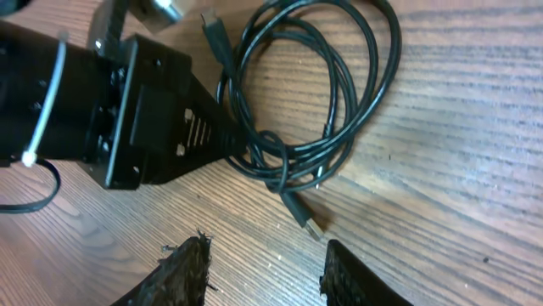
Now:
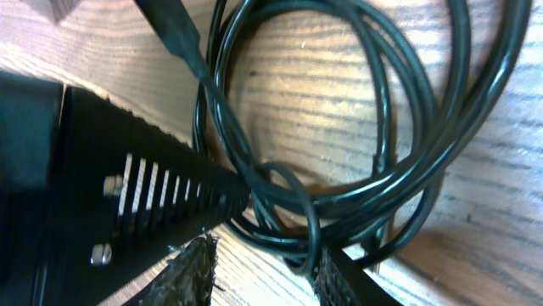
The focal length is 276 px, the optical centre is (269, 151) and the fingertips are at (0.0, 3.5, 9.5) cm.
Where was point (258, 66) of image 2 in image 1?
[270, 73]
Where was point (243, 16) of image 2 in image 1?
[261, 41]
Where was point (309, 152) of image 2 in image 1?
[300, 126]
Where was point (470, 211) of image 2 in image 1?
[389, 153]
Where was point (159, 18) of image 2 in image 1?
[214, 42]
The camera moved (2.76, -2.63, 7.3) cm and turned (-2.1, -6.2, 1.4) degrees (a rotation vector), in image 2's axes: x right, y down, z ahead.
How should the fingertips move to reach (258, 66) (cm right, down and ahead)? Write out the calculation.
Same point in image 1: (270, 73)
Lens distortion: small
Corrected for the turn = (270, 73) rotated by (2.1, 6.2, -1.4) degrees = (298, 61)
Disparity in x = 298 - 258 = 40 px
Pixels from centre = 298 - 269 = 29 px
Depth = (focal length * move right - pixels from centre * move ahead) / disparity = (276 * 2.76 - 29 * 7.3) / 40 = (761.76 - 211.7) / 40 = 550.06 / 40 = 13.8 cm
Right of the camera = (x - centre x) * depth / focal length = (258 - 269) * 13.8 / 276 = -0.6 cm
Down from the camera = (y - centre y) * depth / focal length = (66 - 151) * 13.8 / 276 = -4.2 cm
From the fingertips = (right, down, depth) - fingertips = (-0.6, -4.2, 13.8) - (0.0, 3.5, 9.5) = (-0.6, -7.7, 4.3) cm
Would closing now pinch that exact spot? no
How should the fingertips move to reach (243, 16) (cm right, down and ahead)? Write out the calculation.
Same point in image 1: (261, 41)
Lens distortion: small
Corrected for the turn = (261, 41) rotated by (2.1, 6.2, -1.4) degrees = (288, 29)
Disparity in x = 288 - 243 = 45 px
Pixels from centre = 288 - 269 = 19 px
Depth = (focal length * move right - pixels from centre * move ahead) / disparity = (276 * 2.76 - 19 * 7.3) / 45 = (761.76 - 138.7) / 45 = 623.06 / 45 = 13.8 cm
Right of the camera = (x - centre x) * depth / focal length = (243 - 269) * 13.8 / 276 = -1.3 cm
Down from the camera = (y - centre y) * depth / focal length = (16 - 151) * 13.8 / 276 = -6.8 cm
From the fingertips = (right, down, depth) - fingertips = (-1.3, -6.8, 13.8) - (0.0, 3.5, 9.5) = (-1.3, -10.3, 4.3) cm
Would closing now pinch that exact spot? no
